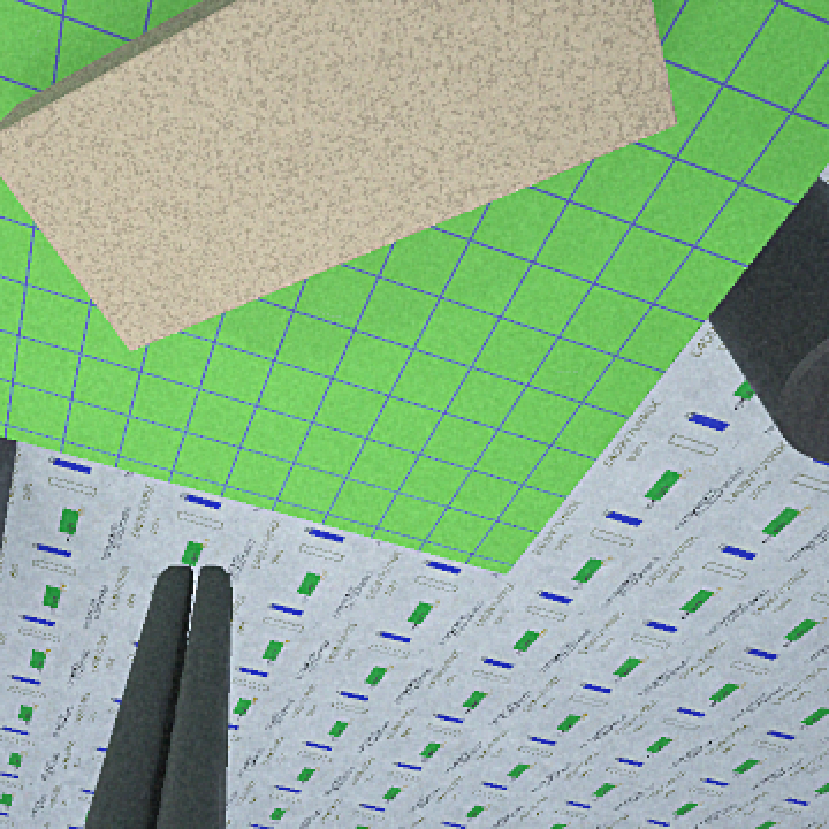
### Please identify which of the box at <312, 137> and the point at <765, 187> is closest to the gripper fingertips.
the box

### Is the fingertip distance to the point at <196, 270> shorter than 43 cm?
yes

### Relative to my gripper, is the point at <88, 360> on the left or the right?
left

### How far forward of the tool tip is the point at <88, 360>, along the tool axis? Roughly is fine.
roughly 25 cm

